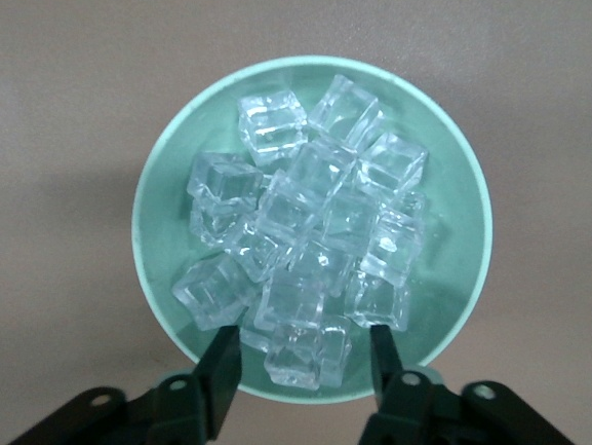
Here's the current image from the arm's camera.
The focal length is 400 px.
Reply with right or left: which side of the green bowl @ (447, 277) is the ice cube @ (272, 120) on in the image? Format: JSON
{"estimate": "left"}
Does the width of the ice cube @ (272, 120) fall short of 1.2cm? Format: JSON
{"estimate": false}
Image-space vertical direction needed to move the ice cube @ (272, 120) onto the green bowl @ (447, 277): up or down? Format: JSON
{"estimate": "down"}
